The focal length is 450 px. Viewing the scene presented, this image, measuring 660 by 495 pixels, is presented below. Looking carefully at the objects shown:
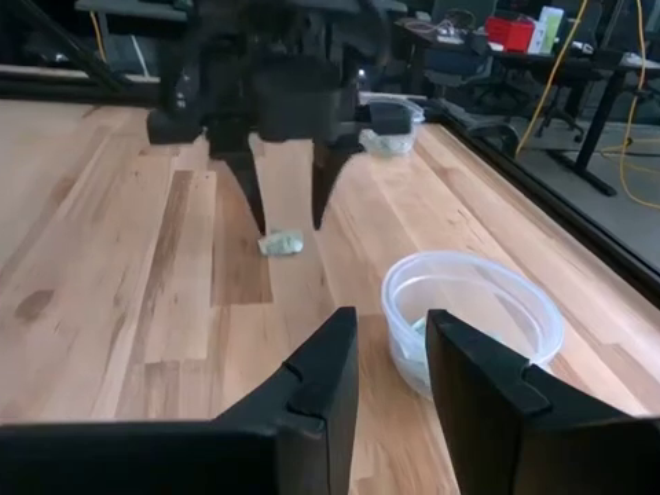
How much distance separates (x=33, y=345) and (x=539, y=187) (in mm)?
546

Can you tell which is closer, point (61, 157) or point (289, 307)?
point (289, 307)

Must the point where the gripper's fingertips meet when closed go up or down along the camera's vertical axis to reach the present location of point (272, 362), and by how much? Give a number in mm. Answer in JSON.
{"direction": "down", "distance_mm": 56}

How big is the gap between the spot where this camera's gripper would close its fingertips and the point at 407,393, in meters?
0.191

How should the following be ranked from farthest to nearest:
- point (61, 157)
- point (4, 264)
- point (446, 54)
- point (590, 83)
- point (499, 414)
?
point (590, 83)
point (446, 54)
point (61, 157)
point (4, 264)
point (499, 414)

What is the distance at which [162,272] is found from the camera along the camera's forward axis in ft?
1.174

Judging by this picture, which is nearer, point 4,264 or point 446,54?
point 4,264

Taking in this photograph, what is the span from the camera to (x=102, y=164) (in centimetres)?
51.2

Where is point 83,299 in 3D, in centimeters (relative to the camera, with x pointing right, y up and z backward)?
(-17.6, -3.7, -32.5)

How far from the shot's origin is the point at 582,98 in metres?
3.426

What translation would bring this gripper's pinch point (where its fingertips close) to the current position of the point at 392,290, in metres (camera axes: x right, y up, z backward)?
(0.024, -0.009, -0.179)

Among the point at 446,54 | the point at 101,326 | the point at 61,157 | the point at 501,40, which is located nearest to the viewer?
the point at 101,326

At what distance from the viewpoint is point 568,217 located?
0.494m

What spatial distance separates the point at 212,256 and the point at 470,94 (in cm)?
353.9

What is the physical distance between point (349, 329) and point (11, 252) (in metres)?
0.372

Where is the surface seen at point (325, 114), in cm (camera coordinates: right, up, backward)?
(-0.2, 8.0, -26.9)

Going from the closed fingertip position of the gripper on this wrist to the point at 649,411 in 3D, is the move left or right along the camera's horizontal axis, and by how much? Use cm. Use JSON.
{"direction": "right", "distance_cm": 19.8}

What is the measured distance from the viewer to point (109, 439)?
36mm

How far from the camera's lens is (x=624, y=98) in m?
3.462

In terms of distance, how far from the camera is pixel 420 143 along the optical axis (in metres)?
0.687

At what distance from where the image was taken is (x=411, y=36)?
2.834 m

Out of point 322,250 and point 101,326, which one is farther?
point 322,250

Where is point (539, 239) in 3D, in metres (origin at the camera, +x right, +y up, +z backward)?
(0.226, 0.008, -0.464)

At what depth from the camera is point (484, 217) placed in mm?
495

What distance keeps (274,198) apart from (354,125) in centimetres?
17.9

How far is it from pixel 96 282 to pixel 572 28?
3.069m

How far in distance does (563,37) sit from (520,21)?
306mm
